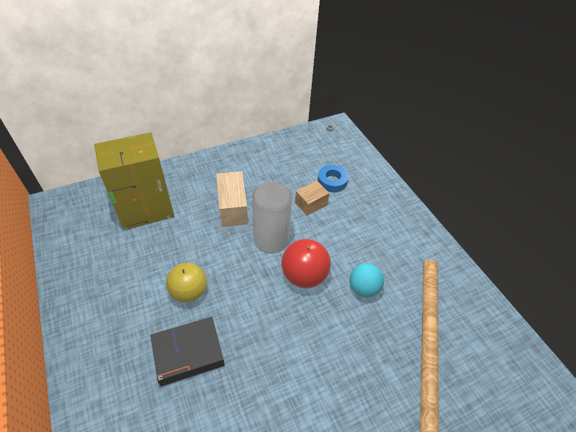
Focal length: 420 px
Input: Depth to the box at column 186, row 351, please.
A. 40.8 centimetres
B. 61.5 centimetres
C. 27.0 centimetres
D. 92.7 centimetres
Output: B.
Input: Verify: the block at column 232, row 199 has smaller depth from the camera than the spot at pixel column 444, row 208.
A. No
B. Yes
Output: B.
Input: depth of the spot at pixel column 83, row 85
A. 50.0 centimetres
B. 91.5 centimetres
C. 167.6 centimetres
D. 27.3 centimetres
Output: B.
Input: What depth would a depth sensor at the camera report for the spot at pixel column 163, row 330?
A. 106.5 centimetres
B. 63.3 centimetres
Output: B.
